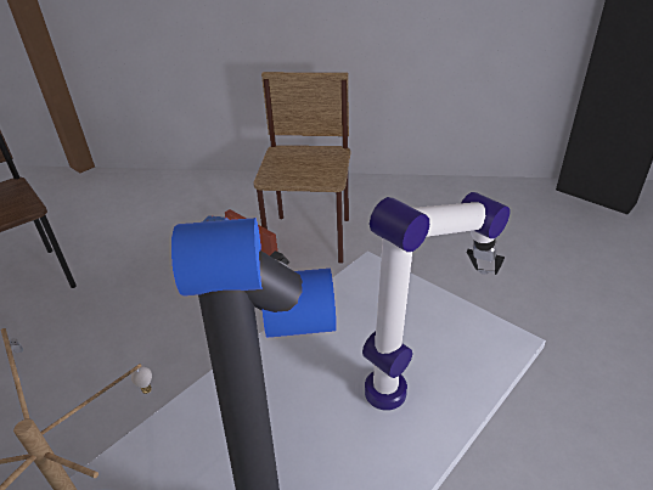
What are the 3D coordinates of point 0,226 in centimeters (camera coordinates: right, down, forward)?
(-140.4, -7.7, 233.1)

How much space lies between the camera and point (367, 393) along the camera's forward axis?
1.181 m

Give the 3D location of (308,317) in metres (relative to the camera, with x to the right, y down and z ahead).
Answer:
(-0.024, 0.097, 0.707)

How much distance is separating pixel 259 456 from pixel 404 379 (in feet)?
1.657

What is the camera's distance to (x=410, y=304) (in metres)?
1.442

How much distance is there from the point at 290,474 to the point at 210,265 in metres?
0.631

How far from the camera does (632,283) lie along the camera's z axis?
2549mm

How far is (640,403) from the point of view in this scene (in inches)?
79.58

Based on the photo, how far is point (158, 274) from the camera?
275.0cm

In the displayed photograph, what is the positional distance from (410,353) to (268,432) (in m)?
0.431

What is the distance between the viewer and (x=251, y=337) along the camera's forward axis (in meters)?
0.695

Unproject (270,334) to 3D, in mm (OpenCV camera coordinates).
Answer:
(-75, 122, 722)

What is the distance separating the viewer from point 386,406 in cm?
116.8

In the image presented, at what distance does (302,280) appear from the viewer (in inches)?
28.28

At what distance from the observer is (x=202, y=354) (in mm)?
2309
